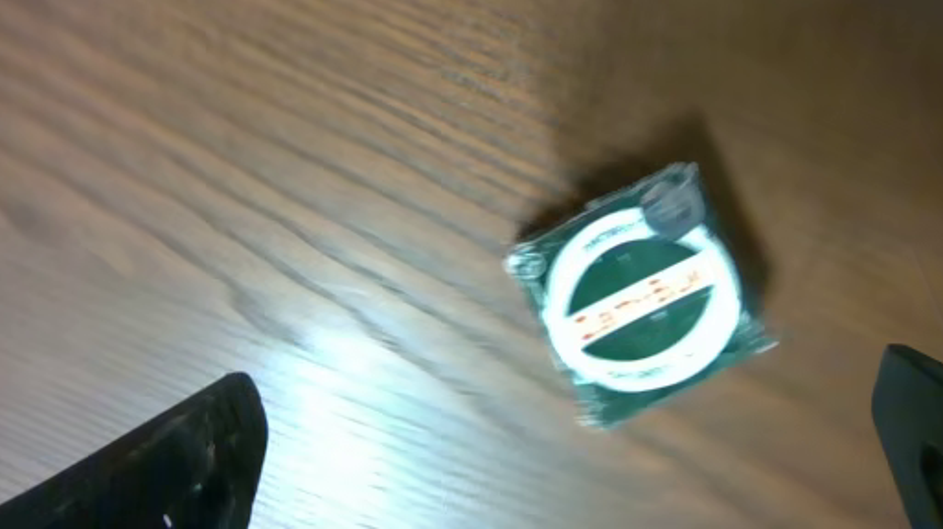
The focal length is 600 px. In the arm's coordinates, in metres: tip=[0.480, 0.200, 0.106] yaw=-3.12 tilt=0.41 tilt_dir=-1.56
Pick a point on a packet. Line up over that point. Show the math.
Packet: at (642, 294)
Spot straight below the gripper: (553, 309)
Gap right in the image: about 0.026 m
Gap up in the image: about 0.004 m
Image right, in the arm's axes = (cos(yaw), sin(yaw)) = (cos(-3.12), sin(-3.12)) = (-1.000, -0.022)
Image up, in the arm's axes = (-sin(yaw), cos(yaw)) = (0.022, -1.000)
Move = gap right * image right + gap up * image up = 0.026 * (-1.000, -0.022) + 0.004 * (0.022, -1.000) = (-0.026, -0.005) m
Target = tip + move = (0.480, 0.200) + (-0.026, -0.005) = (0.454, 0.195) m
Length of the move = sqrt((-0.026)^2 + (-0.005)^2) = 0.026 m
Lined up before moving (within 0.02 m)? 0.026 >= 0.02, so no
